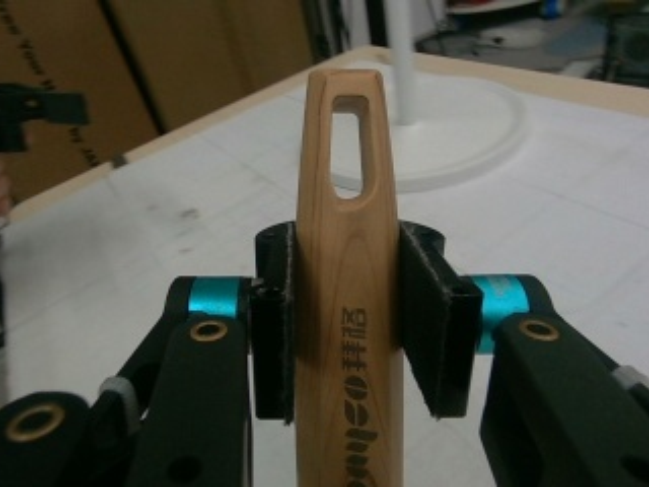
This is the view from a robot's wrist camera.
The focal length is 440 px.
Work out how far the spot at pixel [467, 309] is from the camera's viewpoint.
Answer:
7.1 cm
Estimate the distance that separates the spot at pixel [467, 309] and the spot at pixel [307, 252].
Answer:
3.2 cm
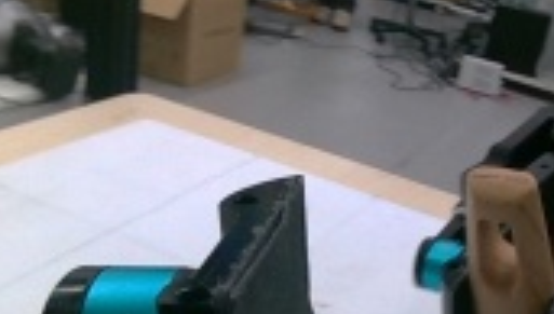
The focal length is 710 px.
Work out how far the spot at pixel [364, 312] is from the camera's viewpoint.
Answer:
47.0 cm
Estimate the distance that separates the spot at pixel [351, 27] and the spot at pixel [406, 118].
Answer:
134.8 cm
